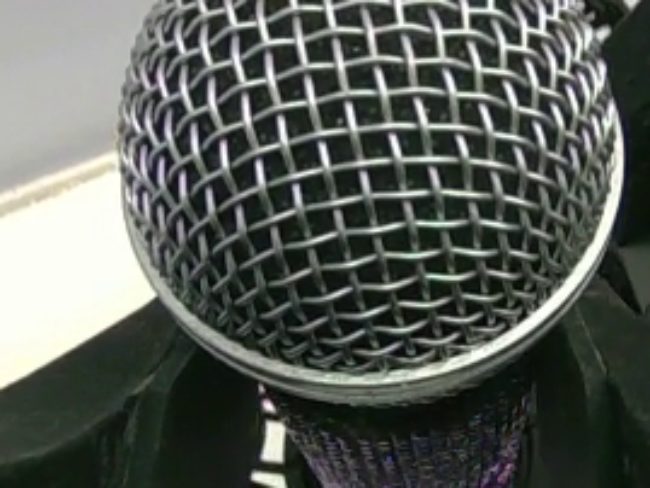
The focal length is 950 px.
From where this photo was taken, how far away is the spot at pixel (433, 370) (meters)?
0.091
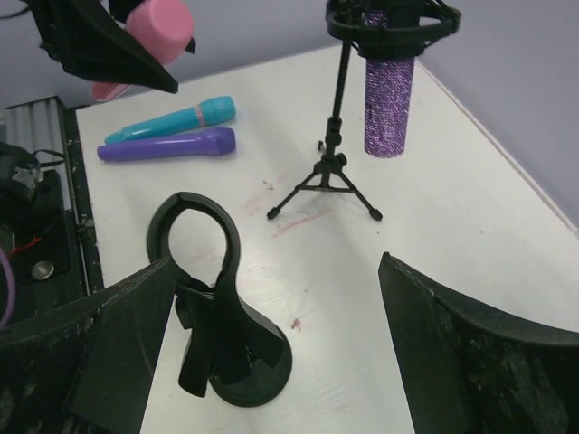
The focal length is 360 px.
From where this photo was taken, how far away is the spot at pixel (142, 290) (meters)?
0.116
